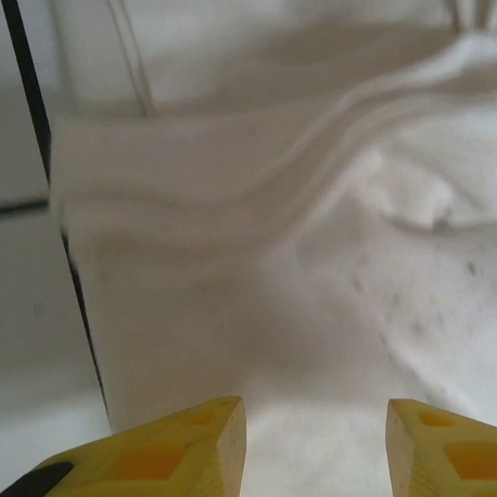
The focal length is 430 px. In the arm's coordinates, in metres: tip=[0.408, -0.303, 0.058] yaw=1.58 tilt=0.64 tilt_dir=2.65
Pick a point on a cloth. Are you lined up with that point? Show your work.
Cloth: pixel (368, 203)
Spot straight below the gripper: (266, 382)
Gap right in the picture: about 0.036 m
Gap up in the picture: about 0.060 m
Picture right, in the arm's axes = (cos(yaw), sin(yaw)) = (cos(1.58), sin(1.58)) = (-0.009, 1.000)
Picture up, in the arm's axes = (-sin(yaw), cos(yaw)) = (-1.000, -0.009)
Move = gap right * picture right + gap up * picture up = 0.036 * (-0.009, 1.000) + 0.060 * (-1.000, -0.009) = (-0.060, 0.035) m
New position = tip + move = (0.408, -0.303) + (-0.060, 0.035) = (0.348, -0.268) m
Length of the move = sqrt((-0.060)^2 + 0.035^2) = 0.069 m
Lined up (within 0.02 m)? 0.069 >= 0.02, so no
